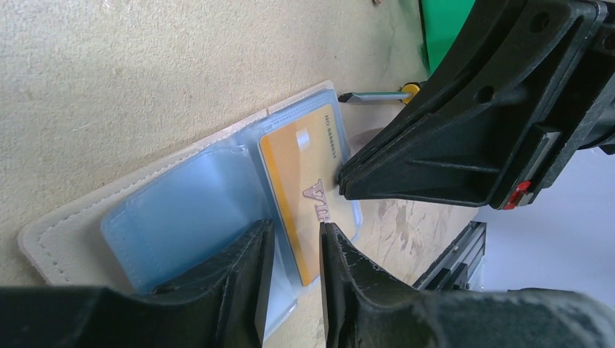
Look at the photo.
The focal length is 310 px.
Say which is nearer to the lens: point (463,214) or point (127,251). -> Point (127,251) is closest.
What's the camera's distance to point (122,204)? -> Looks like 0.097 m.
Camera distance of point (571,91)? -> Close to 0.140 m.
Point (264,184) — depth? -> The depth is 0.142 m.
